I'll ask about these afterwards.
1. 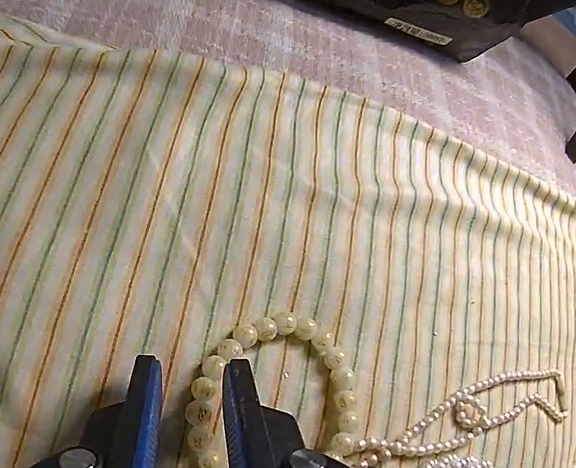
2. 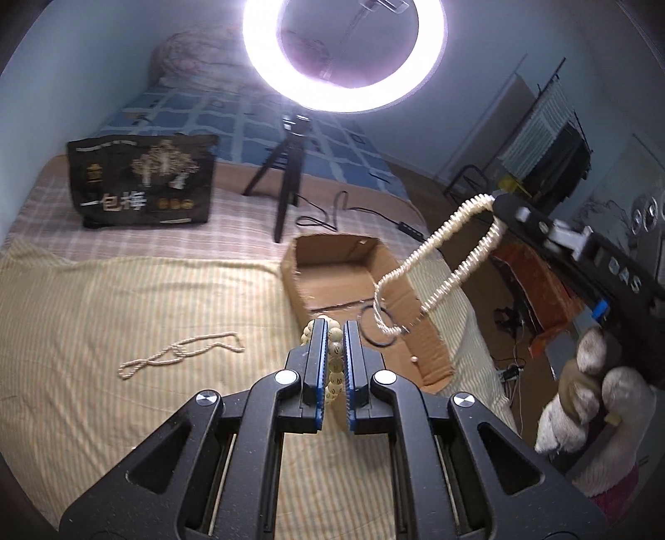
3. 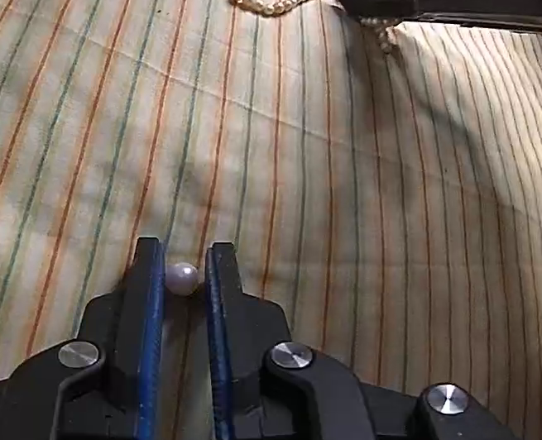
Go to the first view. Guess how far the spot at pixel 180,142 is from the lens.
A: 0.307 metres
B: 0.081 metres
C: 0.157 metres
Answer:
C
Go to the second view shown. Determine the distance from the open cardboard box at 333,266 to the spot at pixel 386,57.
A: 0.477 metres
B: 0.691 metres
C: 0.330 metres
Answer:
C
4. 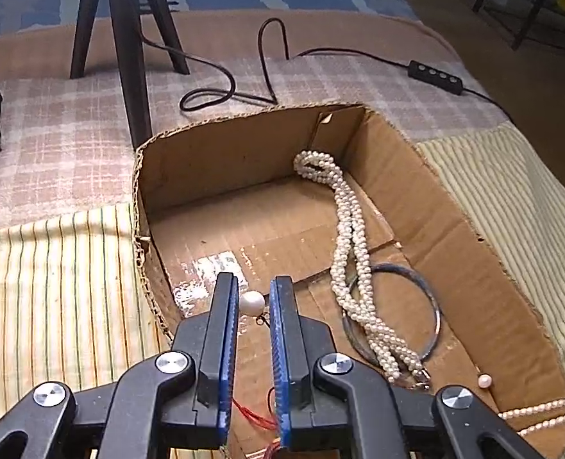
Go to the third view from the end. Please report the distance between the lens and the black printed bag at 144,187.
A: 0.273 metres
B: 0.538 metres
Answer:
A
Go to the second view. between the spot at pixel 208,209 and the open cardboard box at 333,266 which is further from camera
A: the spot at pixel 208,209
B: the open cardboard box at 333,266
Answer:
B
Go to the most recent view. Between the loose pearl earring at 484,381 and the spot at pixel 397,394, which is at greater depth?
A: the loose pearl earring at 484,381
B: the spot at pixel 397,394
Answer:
A
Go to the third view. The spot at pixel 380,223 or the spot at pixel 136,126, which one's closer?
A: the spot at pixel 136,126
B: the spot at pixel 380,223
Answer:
A
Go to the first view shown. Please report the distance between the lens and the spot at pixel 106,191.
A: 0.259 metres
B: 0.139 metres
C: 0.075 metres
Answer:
B
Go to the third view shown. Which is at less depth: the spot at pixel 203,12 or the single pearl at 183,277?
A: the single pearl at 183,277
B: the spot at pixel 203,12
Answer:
A
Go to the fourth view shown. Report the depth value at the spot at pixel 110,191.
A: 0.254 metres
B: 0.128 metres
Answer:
A
